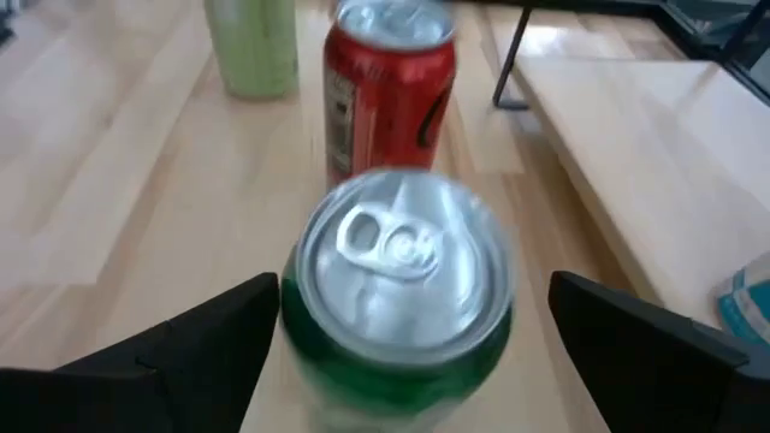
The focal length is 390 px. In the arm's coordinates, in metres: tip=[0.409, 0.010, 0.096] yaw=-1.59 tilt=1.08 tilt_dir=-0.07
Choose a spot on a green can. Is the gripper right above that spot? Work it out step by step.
Green can: at (397, 295)
Spot straight below the gripper: (421, 285)
Error right in the image ≈ -0.008 m
Error up in the image ≈ -0.011 m
Image right, in the arm's axes = (cos(yaw), sin(yaw)) = (cos(-1.59), sin(-1.59)) = (-0.019, -1.000)
Image up, in the arm's axes = (-sin(yaw), cos(yaw)) = (1.000, -0.019)
Move = error right * image right + error up * image up = -0.008 * (-0.019, -1.000) + (-0.011) * (1.000, -0.019) = (-0.011, 0.008) m
New position = tip + move = (0.409, 0.010) + (-0.011, 0.008) = (0.398, 0.018) m
Distance to move = sqrt((-0.011)^2 + 0.008^2) = 0.014 m
Lined up (within 0.02 m)? 0.014 < 0.02, so yes
